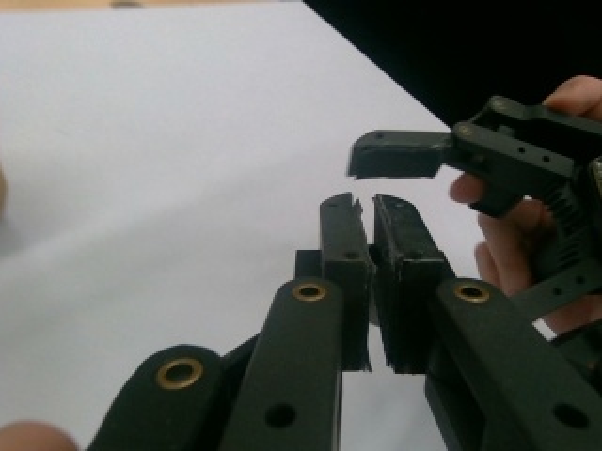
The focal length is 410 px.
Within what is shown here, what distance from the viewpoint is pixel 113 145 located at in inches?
11.25

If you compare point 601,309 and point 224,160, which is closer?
point 601,309

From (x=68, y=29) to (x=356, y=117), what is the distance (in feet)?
0.90

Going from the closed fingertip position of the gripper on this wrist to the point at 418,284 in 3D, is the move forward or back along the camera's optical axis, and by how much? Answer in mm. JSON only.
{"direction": "back", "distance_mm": 30}

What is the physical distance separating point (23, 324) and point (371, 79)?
45.3 centimetres

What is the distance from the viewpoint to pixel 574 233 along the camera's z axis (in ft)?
0.50

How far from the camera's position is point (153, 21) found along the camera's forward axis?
395 mm

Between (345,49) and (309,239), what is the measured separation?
34.1cm

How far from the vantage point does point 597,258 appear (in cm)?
14.3

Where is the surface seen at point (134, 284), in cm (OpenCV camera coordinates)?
(-9.2, 3.3, 23.2)

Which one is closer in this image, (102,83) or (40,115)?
(40,115)

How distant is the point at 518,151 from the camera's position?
0.16m

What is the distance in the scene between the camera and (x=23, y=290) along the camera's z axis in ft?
0.68

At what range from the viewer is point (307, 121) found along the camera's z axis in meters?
0.40

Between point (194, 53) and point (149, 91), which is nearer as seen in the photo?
point (149, 91)

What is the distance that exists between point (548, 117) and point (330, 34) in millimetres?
435

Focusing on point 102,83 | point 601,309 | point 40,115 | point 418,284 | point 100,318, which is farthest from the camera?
point 102,83

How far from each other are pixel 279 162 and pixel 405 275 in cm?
27.7

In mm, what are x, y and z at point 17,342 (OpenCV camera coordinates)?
(-129, 54, 193)

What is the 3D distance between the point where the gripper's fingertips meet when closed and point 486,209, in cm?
10.6

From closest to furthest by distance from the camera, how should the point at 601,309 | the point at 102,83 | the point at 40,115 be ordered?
the point at 601,309
the point at 40,115
the point at 102,83

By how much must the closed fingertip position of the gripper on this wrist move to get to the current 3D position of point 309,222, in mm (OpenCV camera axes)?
(-9, -4, 208)

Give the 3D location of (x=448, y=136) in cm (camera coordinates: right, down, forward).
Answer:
(6.2, -3.7, 16.7)

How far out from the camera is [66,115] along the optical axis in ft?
0.93

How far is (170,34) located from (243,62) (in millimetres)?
72

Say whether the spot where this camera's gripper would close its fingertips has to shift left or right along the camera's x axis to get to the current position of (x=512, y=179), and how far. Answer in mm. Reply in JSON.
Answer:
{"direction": "right", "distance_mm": 71}

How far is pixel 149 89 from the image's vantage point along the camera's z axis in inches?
13.19
